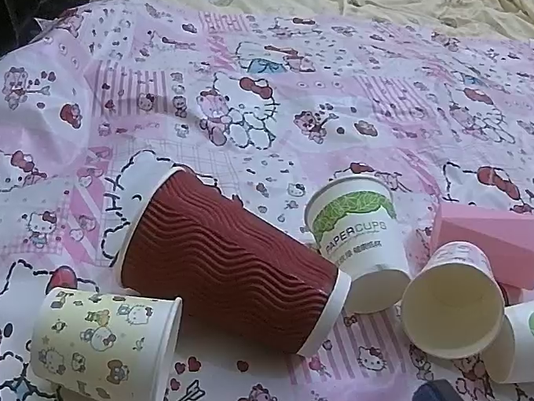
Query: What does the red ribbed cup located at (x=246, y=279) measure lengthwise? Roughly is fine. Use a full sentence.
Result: The estimated length of the red ribbed cup located at (x=246, y=279) is 12 centimeters.
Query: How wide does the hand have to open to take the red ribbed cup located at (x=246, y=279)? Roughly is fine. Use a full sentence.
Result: A gripper closing on the red ribbed cup located at (x=246, y=279) needs an opening of about 7 centimeters.
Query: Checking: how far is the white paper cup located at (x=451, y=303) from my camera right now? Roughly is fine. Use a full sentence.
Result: From the viewpoint of this photo, the white paper cup located at (x=451, y=303) is 28 centimeters away.
